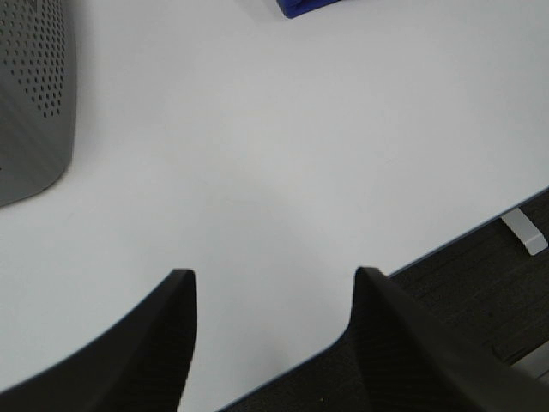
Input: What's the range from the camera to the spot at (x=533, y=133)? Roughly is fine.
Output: around 413 mm
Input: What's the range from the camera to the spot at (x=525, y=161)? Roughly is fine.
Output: around 399 mm
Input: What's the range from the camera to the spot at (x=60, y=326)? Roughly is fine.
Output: around 344 mm
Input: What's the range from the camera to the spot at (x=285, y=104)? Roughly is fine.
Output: around 440 mm
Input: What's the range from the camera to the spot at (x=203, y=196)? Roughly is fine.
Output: around 394 mm
